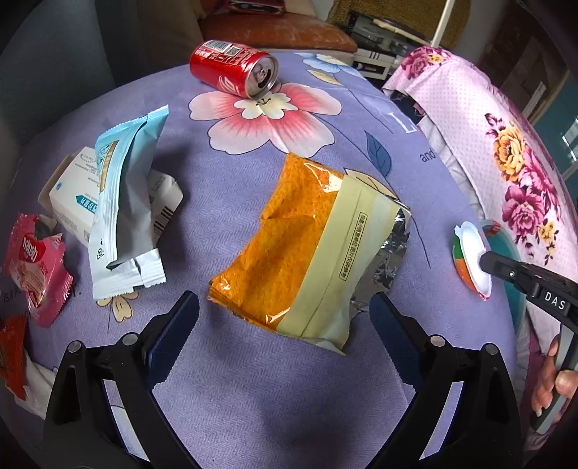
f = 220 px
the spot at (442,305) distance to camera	14.1 cm
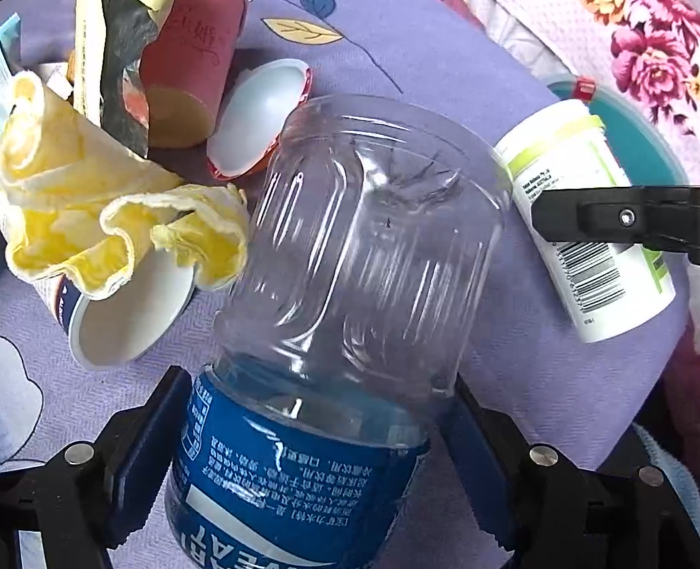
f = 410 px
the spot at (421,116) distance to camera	9.2 cm
